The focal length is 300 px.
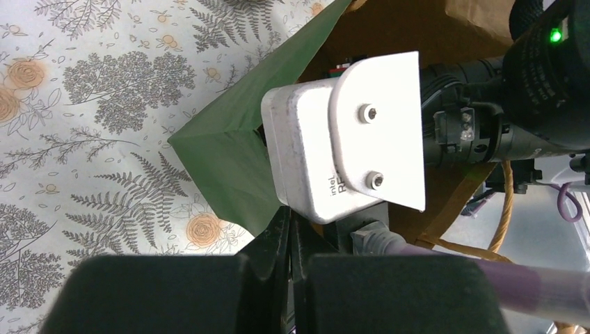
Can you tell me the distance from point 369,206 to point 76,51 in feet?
1.184

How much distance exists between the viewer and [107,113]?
1.057 ft

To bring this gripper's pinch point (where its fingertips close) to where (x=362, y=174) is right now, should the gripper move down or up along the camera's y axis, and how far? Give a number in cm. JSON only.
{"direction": "up", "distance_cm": 1.8}

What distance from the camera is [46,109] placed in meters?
0.301

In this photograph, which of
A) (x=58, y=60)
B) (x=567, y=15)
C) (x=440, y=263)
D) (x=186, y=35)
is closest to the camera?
(x=440, y=263)

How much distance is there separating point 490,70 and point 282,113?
12.0 cm

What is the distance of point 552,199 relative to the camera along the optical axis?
65.9 centimetres

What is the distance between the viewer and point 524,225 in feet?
2.027

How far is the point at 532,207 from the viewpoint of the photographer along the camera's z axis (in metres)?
0.630

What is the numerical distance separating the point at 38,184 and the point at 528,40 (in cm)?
39.6

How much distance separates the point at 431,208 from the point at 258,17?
0.334 meters

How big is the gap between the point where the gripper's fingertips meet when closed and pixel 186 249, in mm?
252

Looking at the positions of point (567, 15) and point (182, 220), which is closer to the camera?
point (567, 15)

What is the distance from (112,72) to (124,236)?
7.12 inches

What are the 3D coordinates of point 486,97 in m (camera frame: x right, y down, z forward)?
(0.090, -0.034, 0.140)

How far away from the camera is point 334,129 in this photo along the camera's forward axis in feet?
0.274

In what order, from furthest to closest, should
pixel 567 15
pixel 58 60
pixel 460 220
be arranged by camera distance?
pixel 460 220 → pixel 58 60 → pixel 567 15

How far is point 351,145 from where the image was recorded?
8.5 cm

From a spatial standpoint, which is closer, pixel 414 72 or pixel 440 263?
pixel 440 263

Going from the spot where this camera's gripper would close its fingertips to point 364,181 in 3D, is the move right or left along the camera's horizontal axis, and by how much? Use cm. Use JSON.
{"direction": "right", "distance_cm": 2.2}

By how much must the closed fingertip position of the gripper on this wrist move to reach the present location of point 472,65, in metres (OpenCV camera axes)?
(0.091, -0.072, 0.001)

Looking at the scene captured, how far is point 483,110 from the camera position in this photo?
0.143 meters

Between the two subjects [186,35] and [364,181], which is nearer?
[364,181]

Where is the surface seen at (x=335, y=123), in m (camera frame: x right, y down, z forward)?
(0.011, -0.013, 0.083)

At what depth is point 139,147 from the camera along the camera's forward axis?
13.17 inches

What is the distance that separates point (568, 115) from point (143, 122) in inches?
14.05

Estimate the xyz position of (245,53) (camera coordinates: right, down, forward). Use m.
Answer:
(-0.066, -0.151, 0.384)
